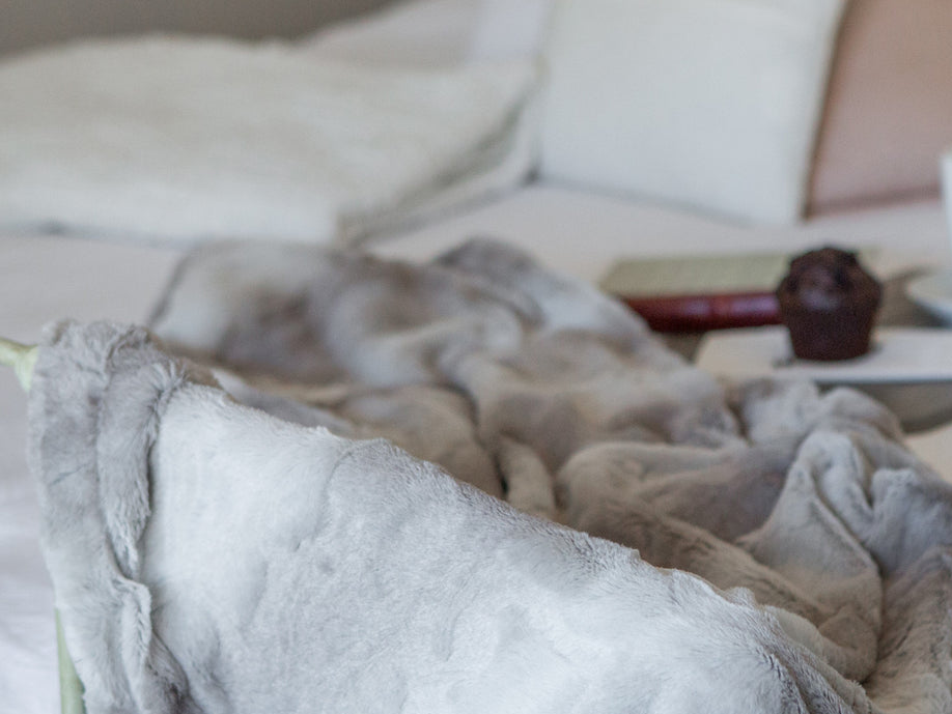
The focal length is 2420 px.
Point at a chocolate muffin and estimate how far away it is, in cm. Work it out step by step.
Pixel: (828, 305)
Edge pixels: (823, 249), (833, 360)
Apparent span = sqrt((833 - 823)^2 + (360 - 249)^2) = 111 px
Physical span: about 7.6 cm
Distance from the camera = focal length * physical span / apparent span = 2420 * 7.6 / 111 = 165.7 cm
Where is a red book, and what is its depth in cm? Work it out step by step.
Pixel: (701, 290)
Edge pixels: (604, 288), (776, 288)
Apparent span = 776 - 604 = 172 px
Physical span: about 12.8 cm
Distance from the camera = focal length * physical span / apparent span = 2420 * 12.8 / 172 = 180.1 cm
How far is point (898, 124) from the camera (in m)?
2.133
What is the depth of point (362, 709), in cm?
122.9
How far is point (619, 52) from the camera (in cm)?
222.3
